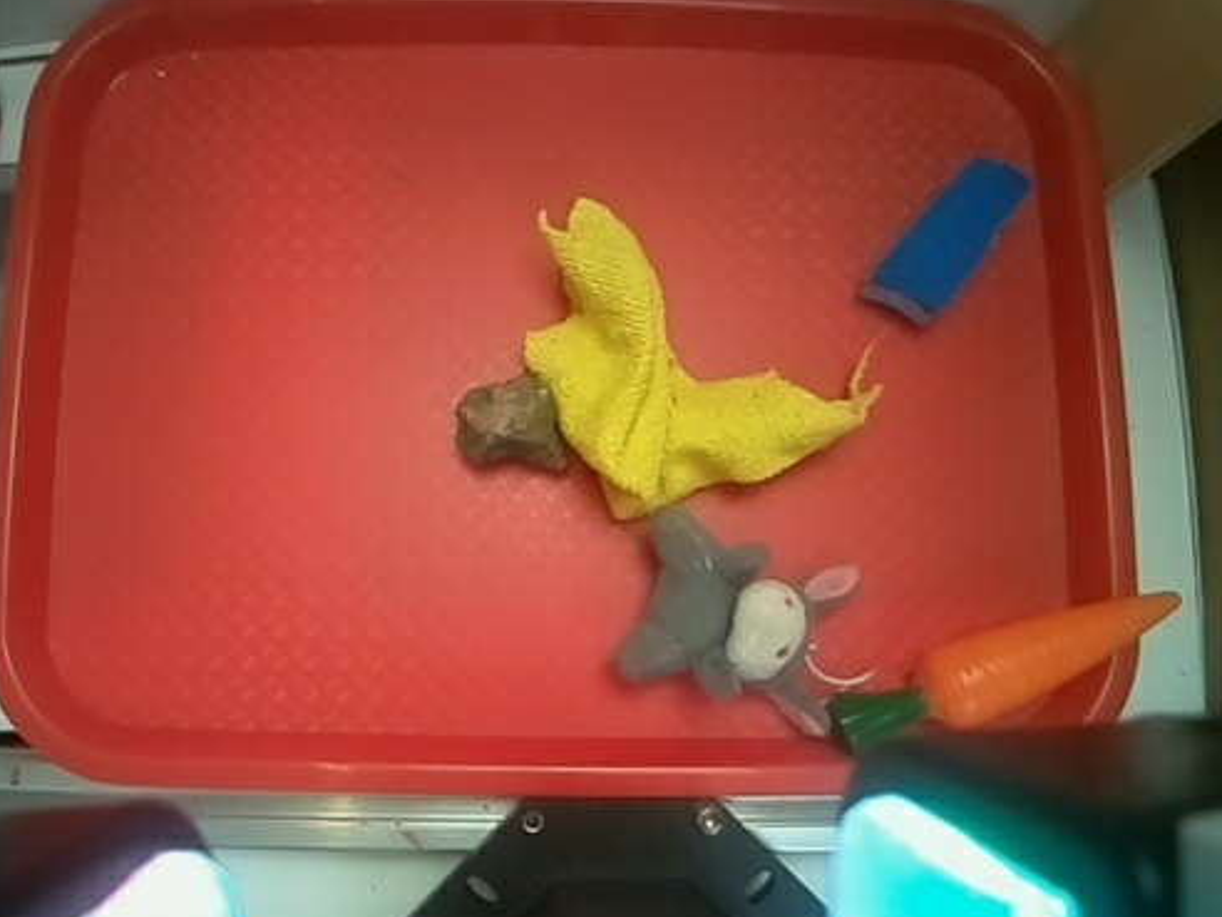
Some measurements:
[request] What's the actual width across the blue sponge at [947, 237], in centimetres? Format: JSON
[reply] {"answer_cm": 2.9}
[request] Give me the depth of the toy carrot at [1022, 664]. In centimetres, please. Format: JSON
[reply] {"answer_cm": 27.4}
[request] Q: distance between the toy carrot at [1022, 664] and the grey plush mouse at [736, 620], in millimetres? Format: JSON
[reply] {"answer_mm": 103}
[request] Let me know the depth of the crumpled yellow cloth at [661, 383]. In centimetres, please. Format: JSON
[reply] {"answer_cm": 27.4}
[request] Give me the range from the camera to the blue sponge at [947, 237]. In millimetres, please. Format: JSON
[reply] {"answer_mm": 292}
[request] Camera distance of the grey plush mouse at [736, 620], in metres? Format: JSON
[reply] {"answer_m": 0.264}
